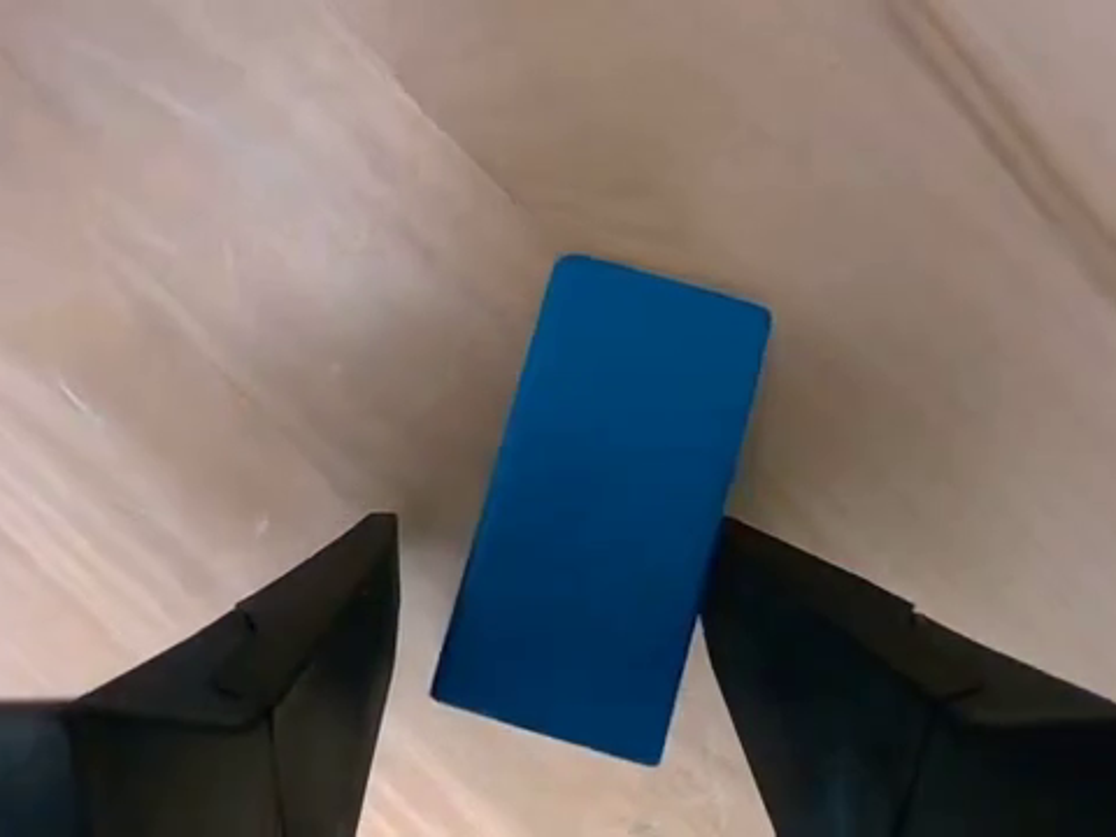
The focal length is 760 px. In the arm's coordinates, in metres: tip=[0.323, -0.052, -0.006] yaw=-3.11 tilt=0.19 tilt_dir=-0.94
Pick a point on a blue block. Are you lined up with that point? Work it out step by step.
Blue block: pixel (589, 556)
Where the gripper would land: (554, 556)
Gap right in the picture: about 0.004 m
Gap up in the picture: about 0.006 m
Picture right, in the arm's axes = (cos(yaw), sin(yaw)) = (cos(-3.11), sin(-3.11)) = (-1.000, -0.032)
Picture up, in the arm's axes = (-sin(yaw), cos(yaw)) = (0.032, -1.000)
Move = gap right * picture right + gap up * picture up = 0.004 * (-1.000, -0.032) + 0.006 * (0.032, -1.000) = (-0.004, -0.006) m
Target = tip + move = (0.323, -0.052) + (-0.004, -0.006) = (0.319, -0.058) m
Length of the move = sqrt((-0.004)^2 + (-0.006)^2) = 0.007 m
Lined up (within 0.02 m)? 0.007 < 0.02, so yes
